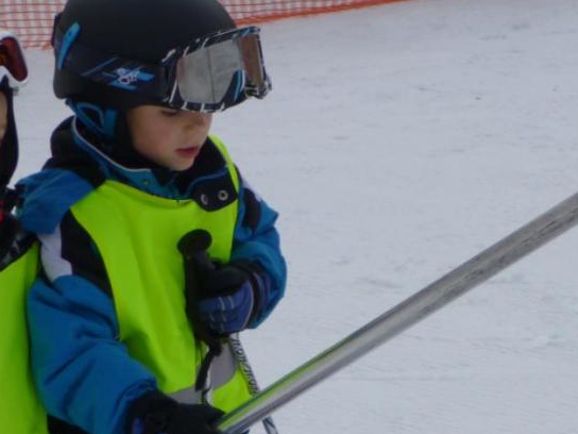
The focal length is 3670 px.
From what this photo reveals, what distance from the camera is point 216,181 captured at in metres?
5.77

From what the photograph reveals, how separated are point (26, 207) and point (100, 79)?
0.23 m

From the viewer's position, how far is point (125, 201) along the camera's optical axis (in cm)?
558

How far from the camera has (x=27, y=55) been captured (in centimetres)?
1607

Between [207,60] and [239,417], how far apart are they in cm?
61

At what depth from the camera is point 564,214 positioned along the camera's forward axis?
4.24 m

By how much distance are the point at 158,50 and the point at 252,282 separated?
392mm

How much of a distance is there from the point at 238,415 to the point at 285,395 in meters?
0.17

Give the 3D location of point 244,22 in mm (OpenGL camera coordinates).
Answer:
(-199, 874, -16542)

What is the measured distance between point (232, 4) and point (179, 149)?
11666 mm

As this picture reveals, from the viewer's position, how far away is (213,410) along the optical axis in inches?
210

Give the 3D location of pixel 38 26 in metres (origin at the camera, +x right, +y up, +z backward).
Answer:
(-1.15, 0.87, -16.84)

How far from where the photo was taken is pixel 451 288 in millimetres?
4583

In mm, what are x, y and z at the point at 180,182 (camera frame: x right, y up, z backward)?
(-170, 54, -5722)

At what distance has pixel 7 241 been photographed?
545 centimetres

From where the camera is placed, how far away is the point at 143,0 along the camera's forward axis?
5.68 metres

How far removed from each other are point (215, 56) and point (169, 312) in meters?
0.40

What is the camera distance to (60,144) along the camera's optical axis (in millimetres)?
5760
